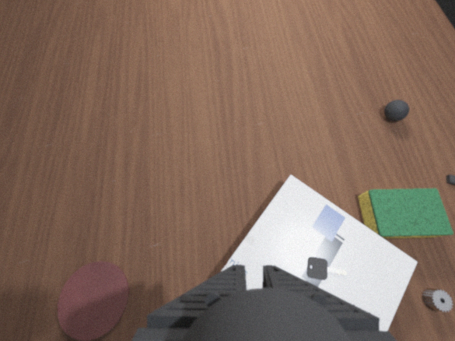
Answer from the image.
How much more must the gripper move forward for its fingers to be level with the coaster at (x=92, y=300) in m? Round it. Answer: 0.19 metres
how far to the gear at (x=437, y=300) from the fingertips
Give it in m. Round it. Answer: 0.34 metres
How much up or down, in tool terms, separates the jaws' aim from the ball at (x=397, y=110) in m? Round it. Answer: up: 0.13 metres
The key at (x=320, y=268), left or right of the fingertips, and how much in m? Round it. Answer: right: 0.10 metres
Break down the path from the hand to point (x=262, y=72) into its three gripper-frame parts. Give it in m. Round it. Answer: right: 0.04 metres, up: 0.22 metres, forward: 0.37 metres
